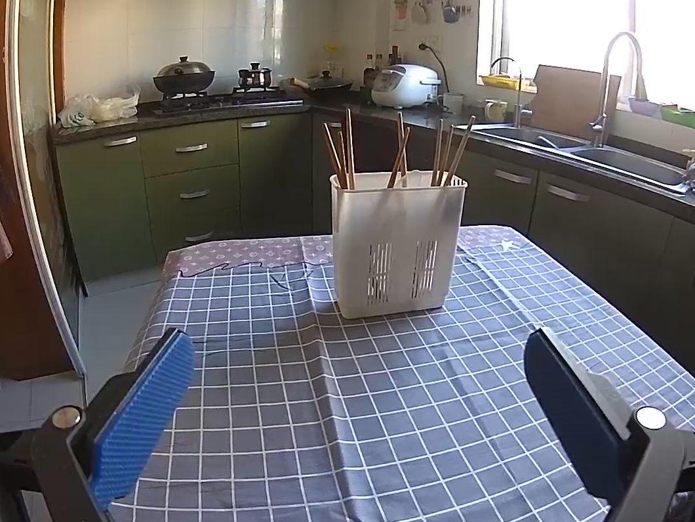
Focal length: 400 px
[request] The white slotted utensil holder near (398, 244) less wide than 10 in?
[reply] Yes
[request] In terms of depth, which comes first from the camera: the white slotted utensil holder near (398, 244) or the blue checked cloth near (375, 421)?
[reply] Of the blue checked cloth near (375, 421) and the white slotted utensil holder near (398, 244), the one nearer the lens is the blue checked cloth.
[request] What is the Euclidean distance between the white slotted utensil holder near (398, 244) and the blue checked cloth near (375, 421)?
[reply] The blue checked cloth near (375, 421) lies at a distance from the white slotted utensil holder near (398, 244) of about 18.9 cm.
